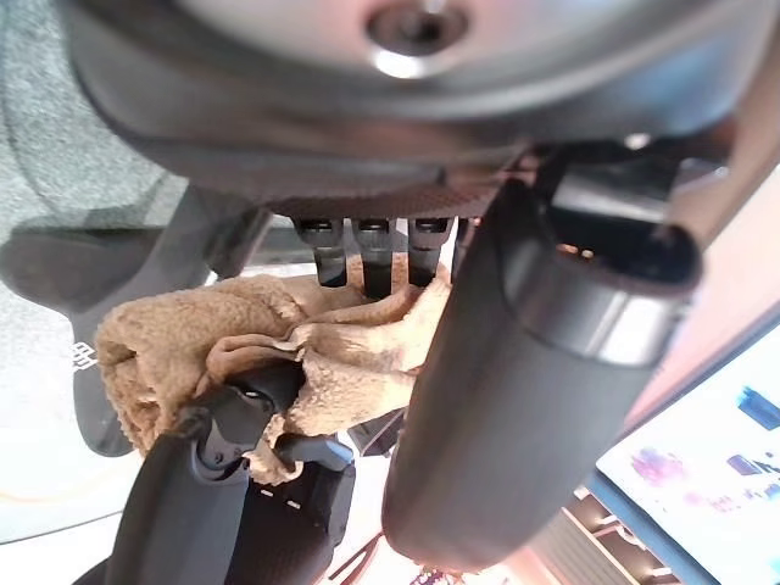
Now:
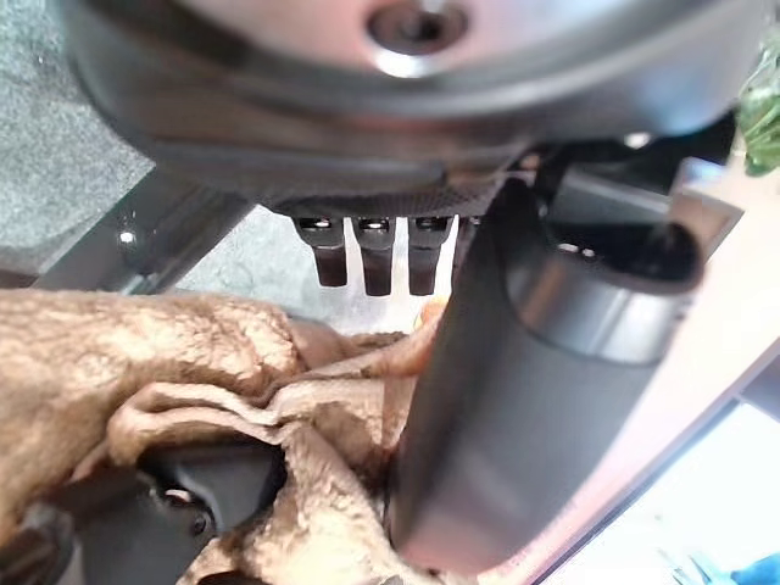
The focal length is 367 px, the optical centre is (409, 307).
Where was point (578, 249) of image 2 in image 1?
on the gripper
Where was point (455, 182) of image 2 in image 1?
on the gripper
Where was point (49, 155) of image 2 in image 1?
hidden
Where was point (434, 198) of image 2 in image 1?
on the gripper
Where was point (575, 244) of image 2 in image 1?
on the gripper
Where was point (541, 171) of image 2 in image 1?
on the gripper
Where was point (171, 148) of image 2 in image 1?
on the gripper
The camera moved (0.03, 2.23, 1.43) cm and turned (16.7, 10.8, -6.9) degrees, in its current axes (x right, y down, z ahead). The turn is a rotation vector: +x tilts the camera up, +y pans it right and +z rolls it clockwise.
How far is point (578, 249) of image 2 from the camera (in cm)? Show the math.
In image 1: it moves with the camera, so can't triangulate
Depth ≈ 5.2 cm
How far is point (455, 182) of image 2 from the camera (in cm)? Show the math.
In image 1: it moves with the camera, so can't triangulate
Depth ≈ 6.7 cm
